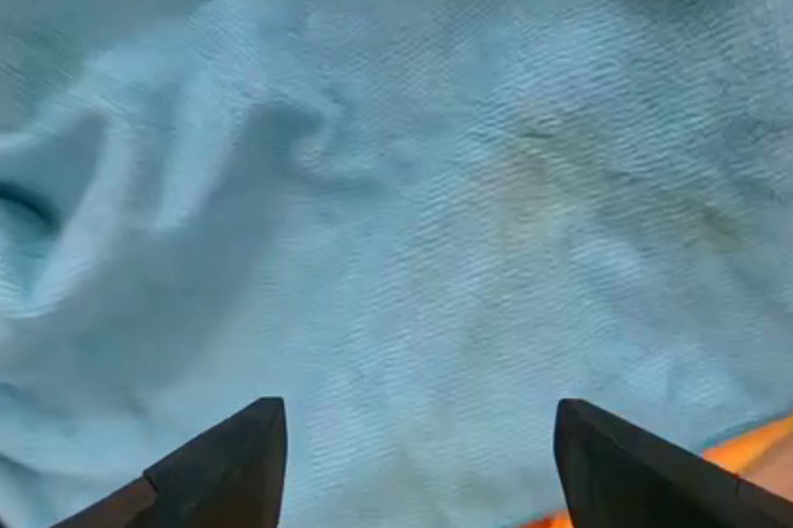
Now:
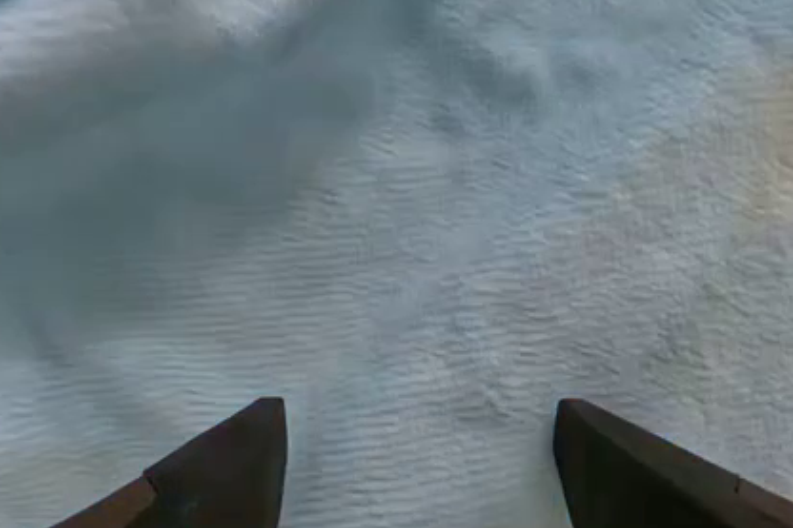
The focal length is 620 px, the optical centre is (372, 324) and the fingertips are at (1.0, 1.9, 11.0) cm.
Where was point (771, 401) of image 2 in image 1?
[549, 358]
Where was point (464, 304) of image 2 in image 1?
[350, 338]
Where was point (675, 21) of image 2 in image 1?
[435, 138]
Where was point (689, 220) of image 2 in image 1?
[468, 261]
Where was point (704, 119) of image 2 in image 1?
[463, 198]
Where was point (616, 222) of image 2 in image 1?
[426, 271]
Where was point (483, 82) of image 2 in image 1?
[335, 192]
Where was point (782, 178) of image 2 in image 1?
[521, 223]
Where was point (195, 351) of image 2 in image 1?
[214, 398]
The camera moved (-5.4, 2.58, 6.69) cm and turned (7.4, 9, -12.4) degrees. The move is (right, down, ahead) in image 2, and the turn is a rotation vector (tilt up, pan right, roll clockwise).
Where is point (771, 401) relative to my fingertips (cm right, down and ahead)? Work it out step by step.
In image 1: (549, 358)
Lens distortion: small
With the camera's turn undone = (549, 358) rotated by (-7.4, -9, 12.4) degrees = (431, 463)
Disparity in x = 431 - 771 = -340 px
Pixels from centre = 431 - 372 = 59 px
Depth = (focal length * move right - pixels from centre * move ahead) / disparity = (620 * (-5.4) - 59 * 6.69) / (-340) = (-3348 - 394.71) / (-340) = -3742.71 / (-340) = 11.0 cm
Right of the camera = (x - centre x) * depth / focal length = (771 - 372) * 11.0 / 620 = 7.1 cm
Down from the camera = (y - centre y) * depth / focal length = (401 - 324) * 11.0 / 620 = 1.4 cm
From the fingertips = (right, down, depth) - fingertips = (7.1, 1.4, 11.0) - (1.0, 1.9, 11.0) = (6.1, -0.5, 0.0) cm
Is that point where the fingertips would close? no
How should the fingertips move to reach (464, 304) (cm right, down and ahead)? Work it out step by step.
In image 1: (350, 338)
Lens distortion: small
With the camera's turn undone = (350, 338) rotated by (-7.4, -9, 12.4) degrees = (240, 403)
Disparity in x = 240 - 464 = -224 px
Pixels from centre = 240 - 372 = -132 px
Depth = (focal length * move right - pixels from centre * move ahead) / disparity = (620 * (-5.4) - (-132) * 6.69) / (-224) = (-3348 - (-883.08)) / (-224) = -2464.92 / (-224) = 11.0 cm
Right of the camera = (x - centre x) * depth / focal length = (464 - 372) * 11.0 / 620 = 1.6 cm
Down from the camera = (y - centre y) * depth / focal length = (304 - 324) * 11.0 / 620 = -0.4 cm
From the fingertips = (right, down, depth) - fingertips = (1.6, -0.4, 11.0) - (1.0, 1.9, 11.0) = (0.6, -2.3, 0.0) cm
Is that point where the fingertips would close? no
